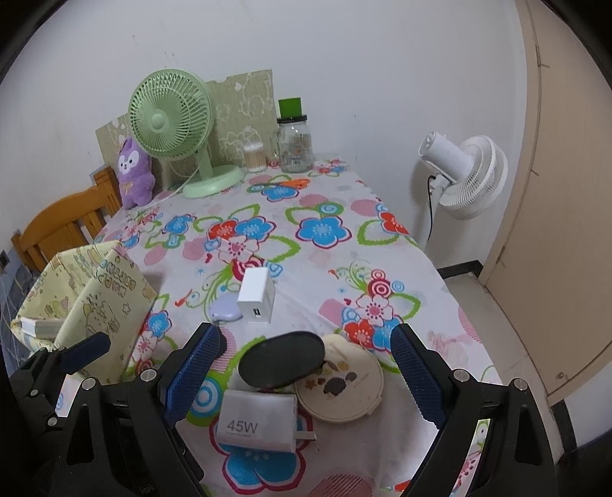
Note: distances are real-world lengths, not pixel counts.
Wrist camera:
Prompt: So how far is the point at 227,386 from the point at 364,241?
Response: That's roughly 24.8 centimetres.

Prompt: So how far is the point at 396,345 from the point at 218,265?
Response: That's roughly 26.5 centimetres.

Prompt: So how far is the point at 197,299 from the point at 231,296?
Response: That's roughly 5.3 centimetres.

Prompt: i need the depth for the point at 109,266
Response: About 18.8 centimetres from the camera.

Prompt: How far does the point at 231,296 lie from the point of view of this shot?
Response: It's about 25.1 centimetres away.

